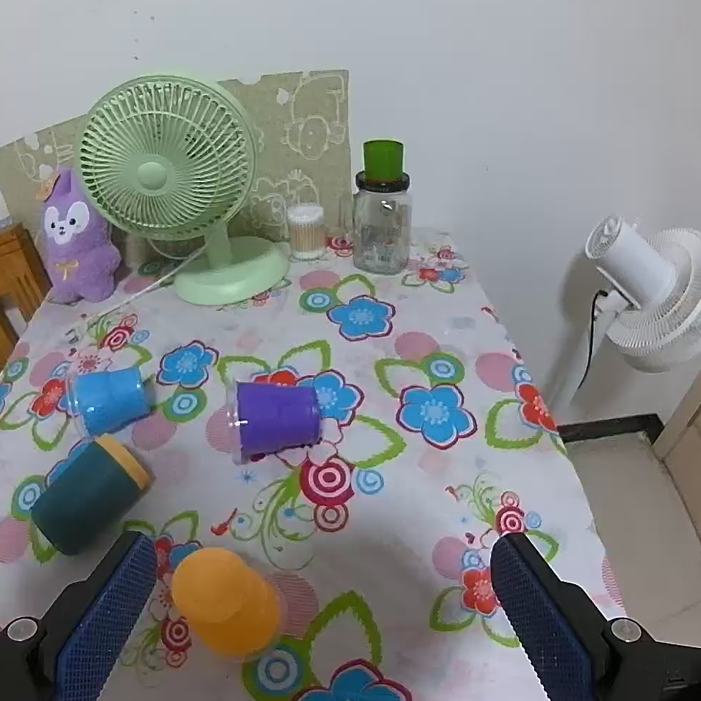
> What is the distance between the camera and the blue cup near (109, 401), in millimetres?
424 millimetres or so.
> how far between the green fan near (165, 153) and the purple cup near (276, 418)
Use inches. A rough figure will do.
Straight line: 12 inches.
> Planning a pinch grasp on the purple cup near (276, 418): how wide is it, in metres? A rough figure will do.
Close to 0.08 metres.
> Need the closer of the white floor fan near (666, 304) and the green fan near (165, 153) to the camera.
The green fan is closer to the camera.
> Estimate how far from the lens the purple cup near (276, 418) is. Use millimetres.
Roughly 388 millimetres from the viewpoint.
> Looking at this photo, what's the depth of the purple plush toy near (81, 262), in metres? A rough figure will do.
Looks like 0.60 metres.
